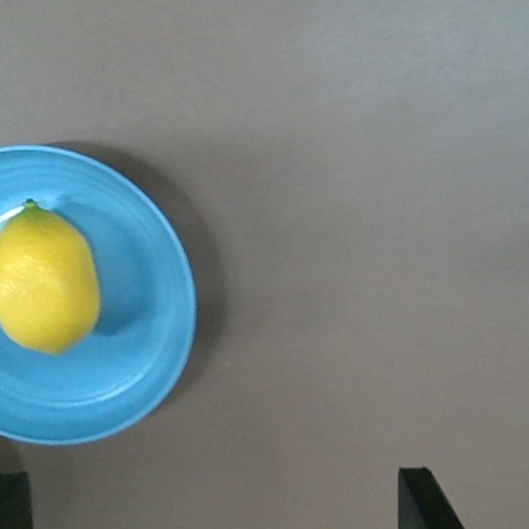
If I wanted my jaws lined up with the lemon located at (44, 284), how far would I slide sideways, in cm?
10.6 centimeters left
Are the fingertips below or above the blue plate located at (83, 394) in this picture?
below
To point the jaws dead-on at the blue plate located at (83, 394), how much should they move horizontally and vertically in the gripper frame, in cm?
10.3 centimeters left / 6.5 centimeters down
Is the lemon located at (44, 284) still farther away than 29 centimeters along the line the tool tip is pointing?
no
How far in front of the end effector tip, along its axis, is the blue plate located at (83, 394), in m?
roughly 0.247 meters
